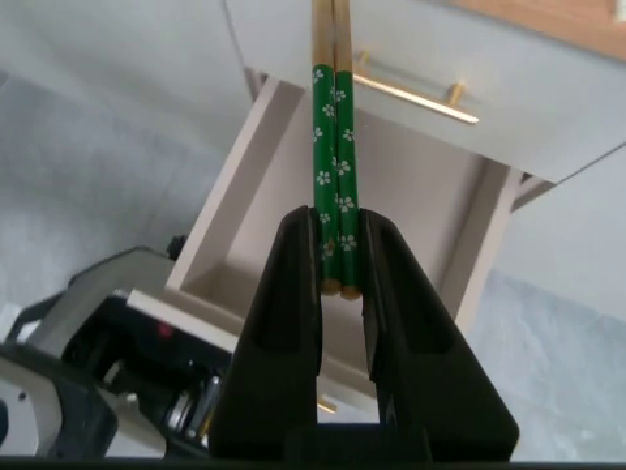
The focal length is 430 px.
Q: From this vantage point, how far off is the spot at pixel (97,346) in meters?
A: 0.811
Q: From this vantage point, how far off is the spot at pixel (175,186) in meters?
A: 1.071
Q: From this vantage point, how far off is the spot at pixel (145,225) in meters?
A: 1.060
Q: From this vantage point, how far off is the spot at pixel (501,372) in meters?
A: 1.023
